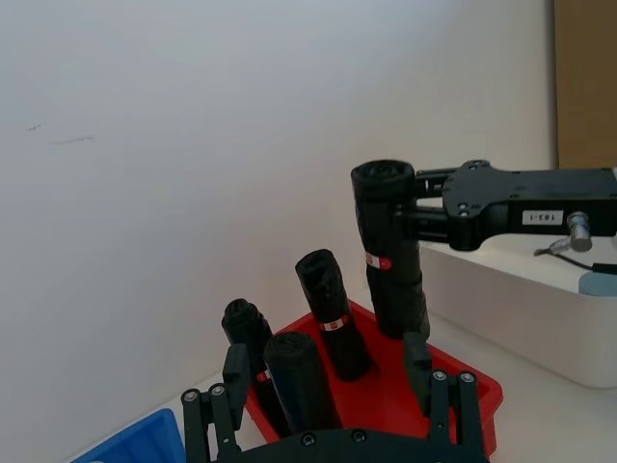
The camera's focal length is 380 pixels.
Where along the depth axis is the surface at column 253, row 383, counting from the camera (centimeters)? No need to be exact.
38 cm
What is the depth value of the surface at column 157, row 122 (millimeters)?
452 mm
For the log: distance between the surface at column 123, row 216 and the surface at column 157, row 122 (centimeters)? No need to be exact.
12 cm
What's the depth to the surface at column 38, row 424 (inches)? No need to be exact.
18 in
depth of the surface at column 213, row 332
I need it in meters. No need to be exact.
0.53 m
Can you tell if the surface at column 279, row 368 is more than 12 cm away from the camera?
yep
